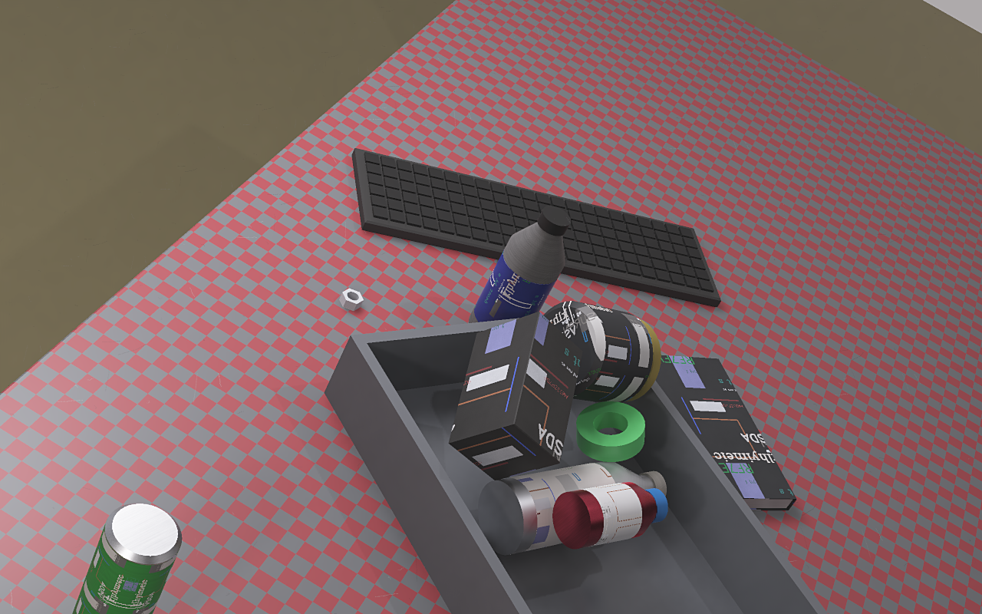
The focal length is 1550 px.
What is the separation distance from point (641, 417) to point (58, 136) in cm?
193.3

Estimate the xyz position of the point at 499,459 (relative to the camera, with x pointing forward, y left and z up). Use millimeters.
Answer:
(1322, -7, -130)

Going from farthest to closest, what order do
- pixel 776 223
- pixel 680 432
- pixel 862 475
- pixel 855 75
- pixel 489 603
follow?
pixel 855 75, pixel 776 223, pixel 862 475, pixel 680 432, pixel 489 603

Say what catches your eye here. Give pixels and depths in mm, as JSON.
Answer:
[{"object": "box", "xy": [516, 397], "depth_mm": 1292}]

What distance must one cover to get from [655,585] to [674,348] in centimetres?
36.1

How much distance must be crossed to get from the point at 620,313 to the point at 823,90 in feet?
3.378

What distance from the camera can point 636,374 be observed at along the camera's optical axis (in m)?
1.431

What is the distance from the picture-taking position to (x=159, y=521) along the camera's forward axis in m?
1.064

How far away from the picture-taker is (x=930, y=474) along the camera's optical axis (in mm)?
1706

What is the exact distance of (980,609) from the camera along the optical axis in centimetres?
156.5

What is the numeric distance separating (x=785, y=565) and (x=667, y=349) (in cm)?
36.4

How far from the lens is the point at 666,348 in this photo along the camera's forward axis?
168.7cm

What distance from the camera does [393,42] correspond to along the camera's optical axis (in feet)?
12.500

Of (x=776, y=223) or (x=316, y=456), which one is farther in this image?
(x=776, y=223)

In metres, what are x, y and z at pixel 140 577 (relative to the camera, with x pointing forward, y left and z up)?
(1.046, 0.237, -0.183)

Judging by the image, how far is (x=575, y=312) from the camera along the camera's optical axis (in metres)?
1.412

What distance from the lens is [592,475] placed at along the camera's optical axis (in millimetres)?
1379

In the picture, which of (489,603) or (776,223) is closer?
(489,603)
